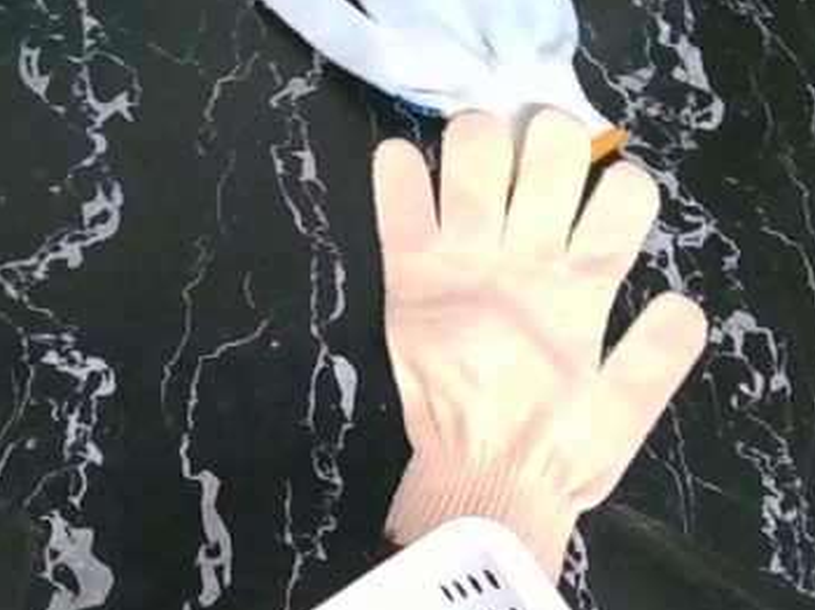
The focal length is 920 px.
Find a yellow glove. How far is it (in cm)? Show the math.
Position in the image: (528, 424)
Endpoints: (535, 117), (553, 575)
Apparent span = sqrt((553 - 535)^2 + (575 - 117)^2) = 458 px
True span: about 19.8 cm
Depth = focal length * true span / apparent span = 920 * 19.8 / 458 = 39.8 cm
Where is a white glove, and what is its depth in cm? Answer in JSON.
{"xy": [465, 26], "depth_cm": 42.4}
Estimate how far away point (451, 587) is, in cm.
34.2
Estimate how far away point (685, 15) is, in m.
0.450
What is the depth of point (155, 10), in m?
0.417
